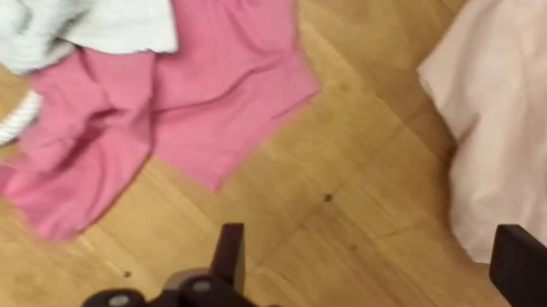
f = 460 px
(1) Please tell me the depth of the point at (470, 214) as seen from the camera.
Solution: 31.2 centimetres
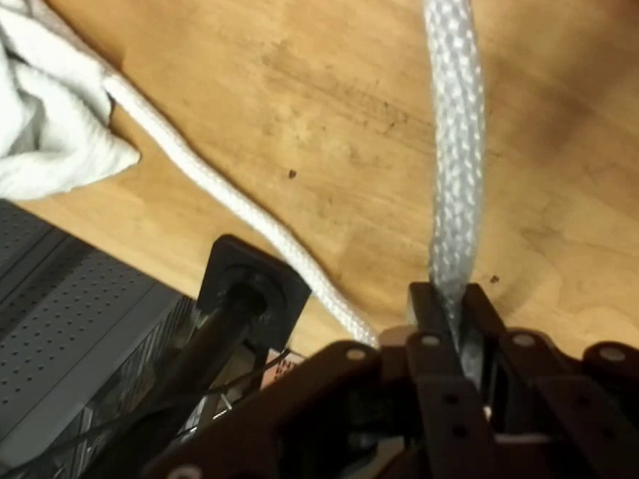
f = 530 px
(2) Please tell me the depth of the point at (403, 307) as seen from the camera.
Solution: 35.4 centimetres
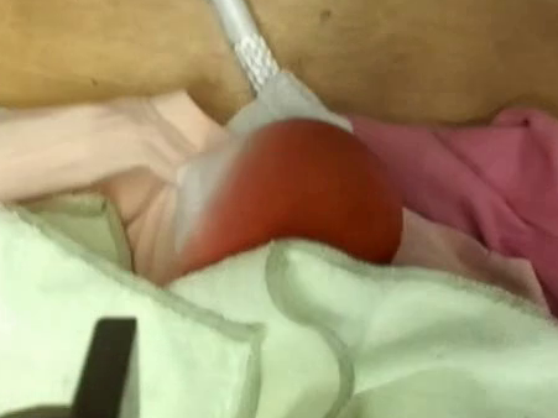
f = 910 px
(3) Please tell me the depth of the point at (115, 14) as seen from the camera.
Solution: 37.9 centimetres
